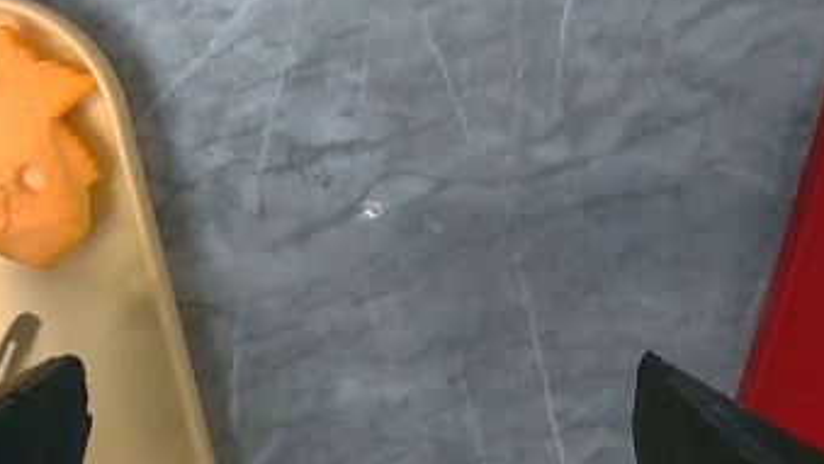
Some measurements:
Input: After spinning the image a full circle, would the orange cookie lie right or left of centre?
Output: left
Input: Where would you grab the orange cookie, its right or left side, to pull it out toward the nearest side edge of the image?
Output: left
